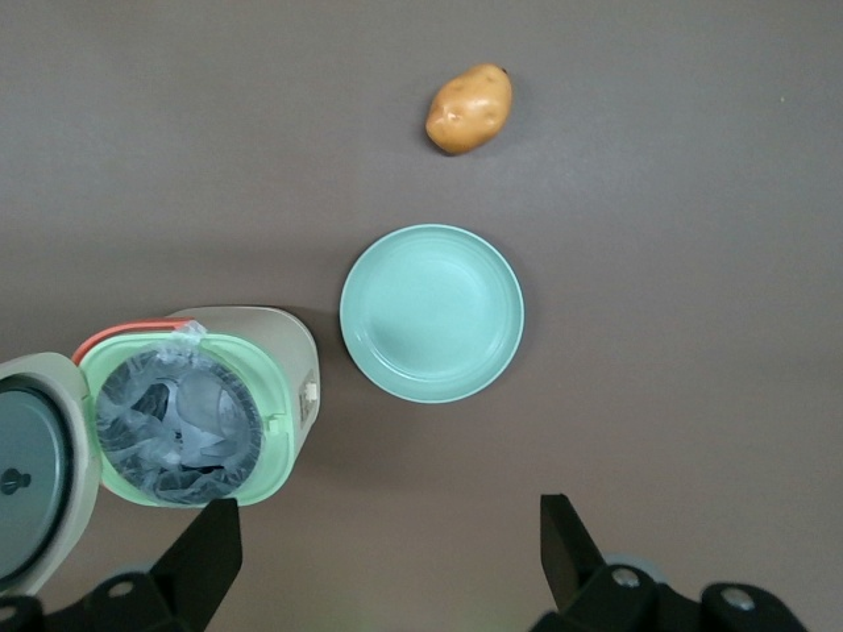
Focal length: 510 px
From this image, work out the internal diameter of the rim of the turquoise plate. Approx. 18.6 cm.
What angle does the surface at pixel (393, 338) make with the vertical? Approx. 88 degrees.
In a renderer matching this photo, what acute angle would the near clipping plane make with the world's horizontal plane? Approx. 13 degrees.
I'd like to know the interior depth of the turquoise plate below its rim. Approx. 1.7 cm.
